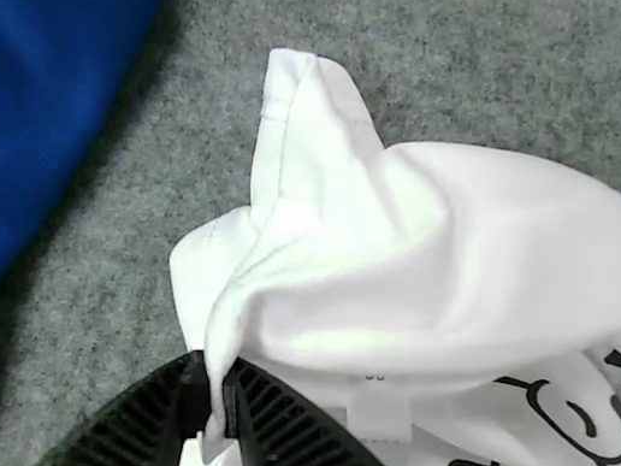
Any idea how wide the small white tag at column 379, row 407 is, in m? 0.016 m.
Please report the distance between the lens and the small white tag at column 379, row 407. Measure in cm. 14.3 cm.
